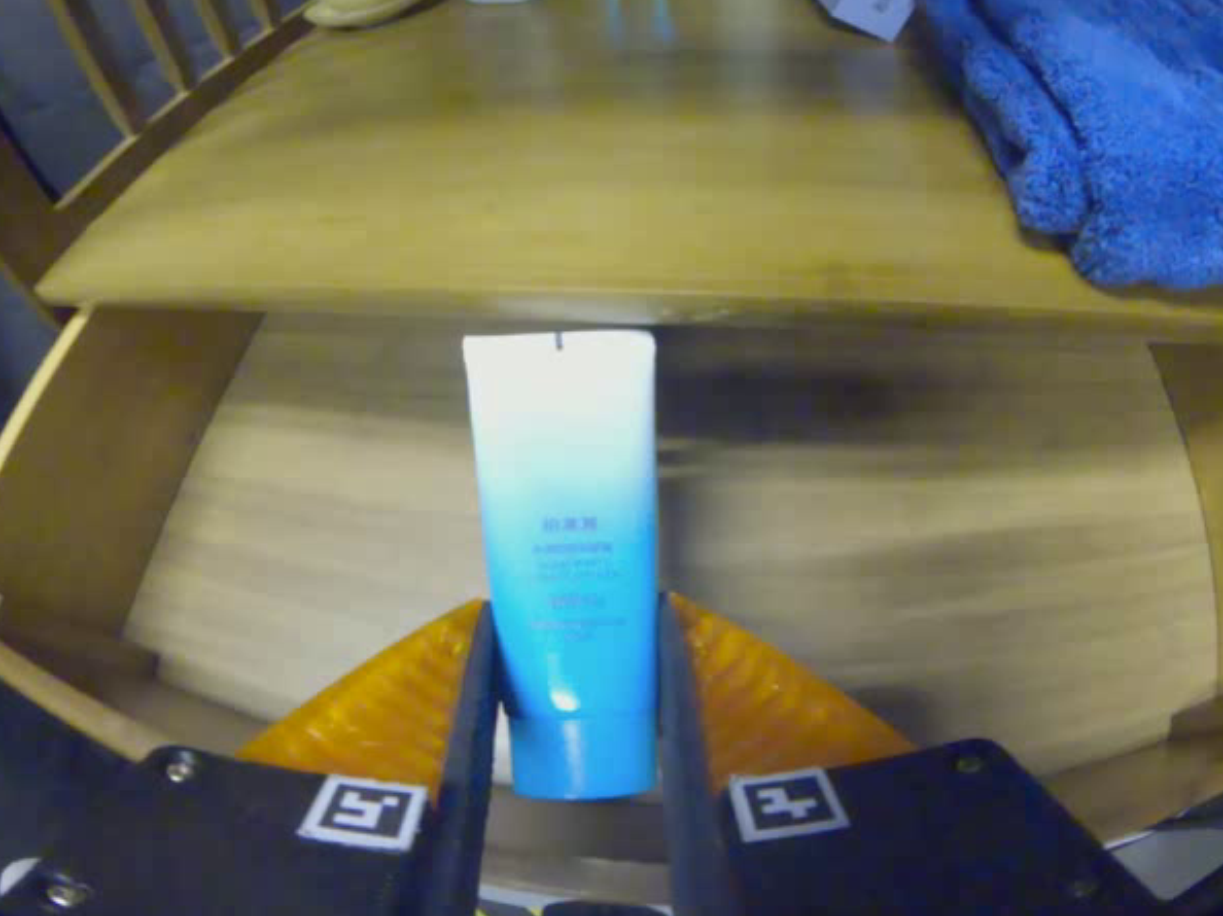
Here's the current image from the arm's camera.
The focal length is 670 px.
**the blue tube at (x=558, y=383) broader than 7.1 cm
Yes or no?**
No.

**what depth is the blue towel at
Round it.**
12 cm.

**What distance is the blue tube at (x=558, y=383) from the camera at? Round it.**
13 cm.

